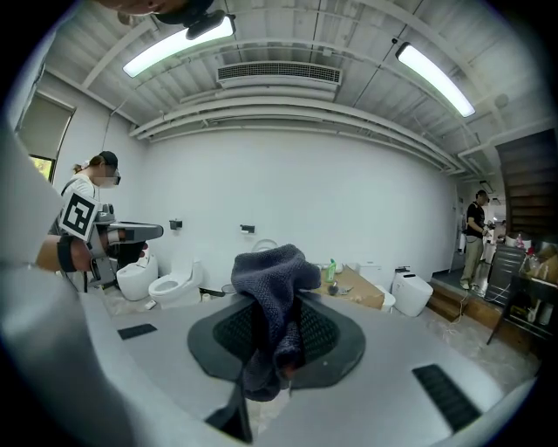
distance from camera to the point at (235, 160)? Reply in plain English.
In camera coordinates, the point at (235, 160) has a depth of 1.62 m.
At what distance from the camera does the point at (187, 181) appear? Reply in plain English.
Relative to the camera, the point at (187, 181) sits at a depth of 1.64 m.
Range to the point at (199, 131)? Reply in plain English.
The camera's distance to the point at (199, 131) comes out to 1.55 m.
Straight-line distance, the point at (195, 148) to the point at (392, 230)? Reply in plain English.
A straight line from the point at (195, 148) to the point at (392, 230) would be 3.19 m long.
Not the pixel distance, the real one: how far is the point at (235, 160) from the point at (336, 148)? Reply in plain English.
The Euclidean distance from the point at (235, 160) to the point at (336, 148) measures 1.39 m.
So how far away from us is the point at (195, 148) in this picture? Reply in plain English.
The point at (195, 148) is at a depth of 1.62 m.
Estimate the distance between the camera and the point at (336, 148). Reply in plain English.
The camera's distance to the point at (336, 148) comes out to 1.58 m.
